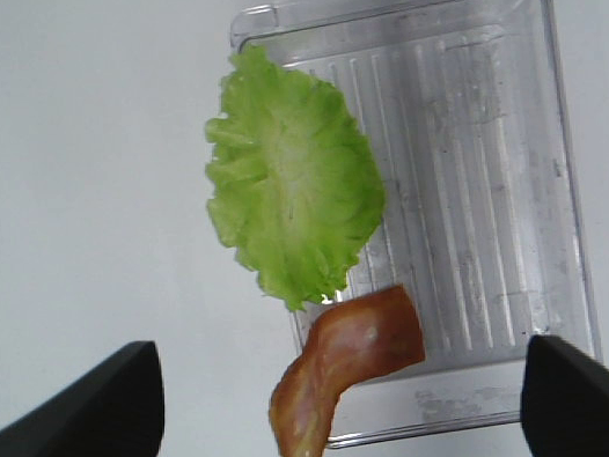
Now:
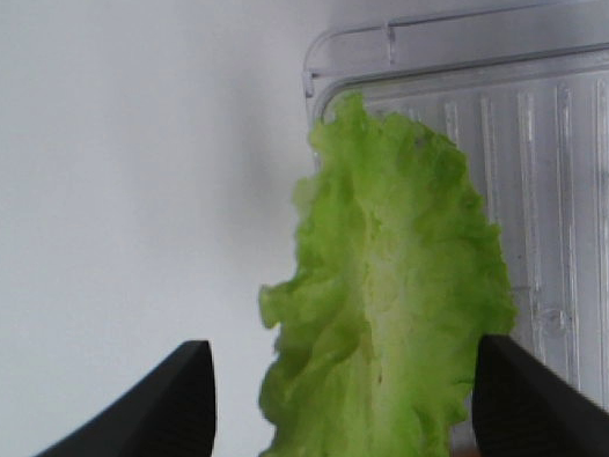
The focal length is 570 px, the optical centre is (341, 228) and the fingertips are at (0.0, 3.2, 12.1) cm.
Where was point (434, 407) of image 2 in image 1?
[333, 249]
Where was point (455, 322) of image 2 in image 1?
[345, 198]
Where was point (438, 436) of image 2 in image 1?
[337, 267]
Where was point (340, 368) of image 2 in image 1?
[258, 187]
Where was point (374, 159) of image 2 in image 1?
[281, 91]
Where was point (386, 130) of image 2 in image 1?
[289, 78]
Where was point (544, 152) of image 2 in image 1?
[391, 91]
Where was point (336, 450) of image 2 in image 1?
[254, 224]
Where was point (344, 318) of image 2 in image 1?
[258, 159]
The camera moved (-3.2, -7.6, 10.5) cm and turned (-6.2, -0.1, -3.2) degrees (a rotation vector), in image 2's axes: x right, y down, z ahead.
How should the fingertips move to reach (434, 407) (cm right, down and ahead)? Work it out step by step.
Same point in image 1: (333, 249)
Lens distortion: small
With the camera's turn undone = (333, 249) rotated by (6.2, 0.1, 3.2) degrees = (335, 187)
Disparity in y = 187 - 407 = -220 px
Pixels from centre = 187 - 228 = -41 px
Depth = (focal length × move down - pixels from centre × move ahead) / disparity = (570 × (-7.6) - (-41) × 10.5) / (-220) = (-4332 - (-430.5)) / (-220) = -3901.5 / (-220) = 17.7 cm
Right of the camera = (x - centre x) × depth / focal length = (434 - 341) × 17.7 / 570 = 2.9 cm
Down from the camera = (y - centre y) × depth / focal length = (407 - 228) × 17.7 / 570 = 5.6 cm
From the fingertips = (right, down, depth) - fingertips = (2.9, 5.6, 17.7) - (0.0, 3.2, 12.1) = (2.9, 2.4, 5.6) cm
Would the fingertips close on that exact spot? no
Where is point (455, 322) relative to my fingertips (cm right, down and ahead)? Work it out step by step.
Same point in image 1: (345, 198)
Lens distortion: small
With the camera's turn undone = (345, 198) rotated by (6.2, 0.1, 3.2) degrees = (349, 136)
Disparity in y = 136 - 322 = -186 px
Pixels from centre = 136 - 228 = -92 px
Depth = (focal length × move down - pixels from centre × move ahead) / disparity = (570 × (-7.6) - (-92) × 10.5) / (-186) = (-4332 - (-966)) / (-186) = -3366 / (-186) = 18.1 cm
Right of the camera = (x - centre x) × depth / focal length = (455 - 341) × 18.1 / 570 = 3.6 cm
Down from the camera = (y - centre y) × depth / focal length = (322 - 228) × 18.1 / 570 = 3.0 cm
From the fingertips = (right, down, depth) - fingertips = (3.6, 3.0, 18.1) - (0.0, 3.2, 12.1) = (3.6, -0.2, 6.0) cm
Would the fingertips close on that exact spot? no
